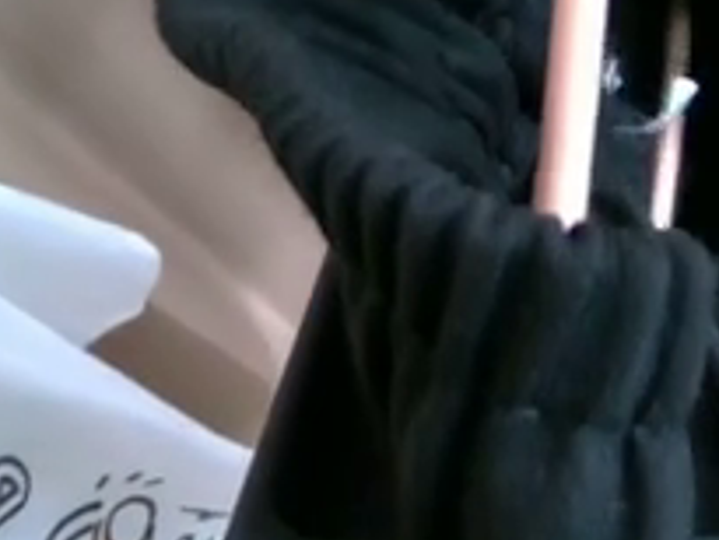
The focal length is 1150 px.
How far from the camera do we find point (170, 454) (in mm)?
596

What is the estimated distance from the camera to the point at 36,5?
629mm

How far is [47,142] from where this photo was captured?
66.0 centimetres

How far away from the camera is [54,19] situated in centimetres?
64.5

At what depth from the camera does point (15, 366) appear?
1.667ft

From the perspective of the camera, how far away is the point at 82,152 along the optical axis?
69.2 centimetres
